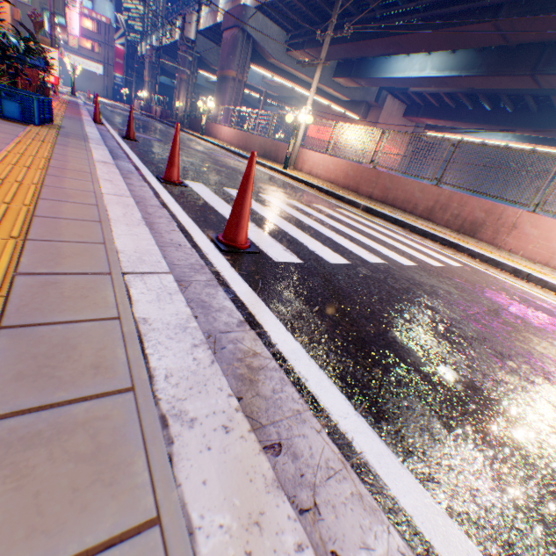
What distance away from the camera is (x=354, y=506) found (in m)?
0.88

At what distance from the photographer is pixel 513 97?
22668mm

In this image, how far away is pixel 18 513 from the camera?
516 mm

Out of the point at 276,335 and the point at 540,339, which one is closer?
the point at 276,335

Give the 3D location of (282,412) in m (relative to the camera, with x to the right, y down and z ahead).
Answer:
(0.02, 0.53, 1.12)

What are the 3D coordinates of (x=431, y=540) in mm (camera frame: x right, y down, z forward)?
(475, 811, 865)

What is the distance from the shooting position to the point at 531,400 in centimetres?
173

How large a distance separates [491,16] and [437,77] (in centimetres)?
766

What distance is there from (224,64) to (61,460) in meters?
29.4

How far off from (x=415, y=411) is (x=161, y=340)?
1210 mm

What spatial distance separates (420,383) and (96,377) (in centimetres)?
155

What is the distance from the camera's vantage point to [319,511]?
0.84 metres

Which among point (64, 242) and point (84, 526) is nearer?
point (84, 526)

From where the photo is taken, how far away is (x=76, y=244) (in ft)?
4.75

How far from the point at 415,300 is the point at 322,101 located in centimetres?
3299

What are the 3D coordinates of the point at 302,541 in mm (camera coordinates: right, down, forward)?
(53, 560, 596)

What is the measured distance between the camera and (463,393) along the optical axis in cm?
160

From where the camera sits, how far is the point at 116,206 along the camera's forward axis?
211 centimetres

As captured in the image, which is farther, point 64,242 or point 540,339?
point 540,339

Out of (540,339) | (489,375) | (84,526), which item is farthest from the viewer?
(540,339)

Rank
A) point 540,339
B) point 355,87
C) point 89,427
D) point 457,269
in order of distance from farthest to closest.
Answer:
point 355,87
point 457,269
point 540,339
point 89,427

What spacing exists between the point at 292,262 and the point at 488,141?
3985 cm

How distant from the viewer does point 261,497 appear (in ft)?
2.13
